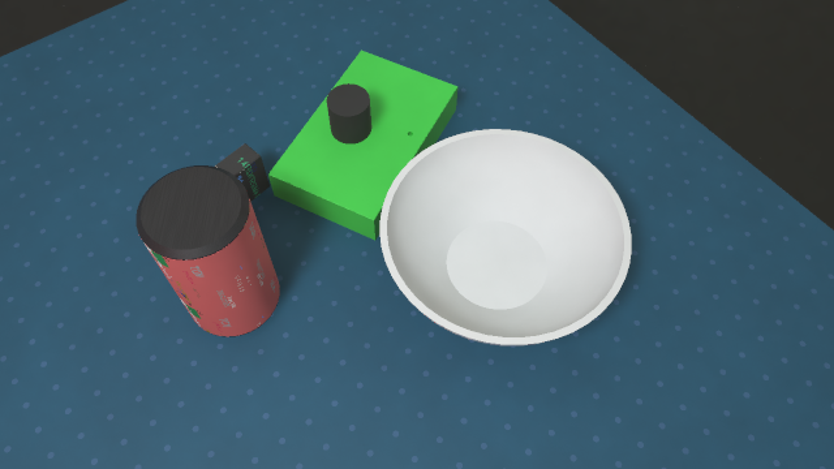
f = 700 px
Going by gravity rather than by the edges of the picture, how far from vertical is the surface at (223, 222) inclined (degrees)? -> 90°.
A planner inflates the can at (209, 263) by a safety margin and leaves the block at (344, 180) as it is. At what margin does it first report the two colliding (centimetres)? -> 5.6cm.
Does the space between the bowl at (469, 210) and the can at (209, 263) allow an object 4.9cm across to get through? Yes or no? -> Yes.
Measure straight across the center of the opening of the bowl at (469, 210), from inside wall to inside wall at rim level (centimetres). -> 16.1cm.
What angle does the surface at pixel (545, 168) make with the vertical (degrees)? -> 35°.
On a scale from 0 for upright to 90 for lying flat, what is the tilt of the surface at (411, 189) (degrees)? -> 29°.
